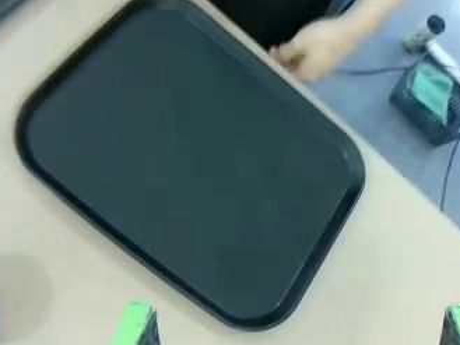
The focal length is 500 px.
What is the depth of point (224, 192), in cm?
52.3
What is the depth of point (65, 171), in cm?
45.1
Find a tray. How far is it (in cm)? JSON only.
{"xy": [164, 133], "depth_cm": 51.0}
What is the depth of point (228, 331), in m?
0.487
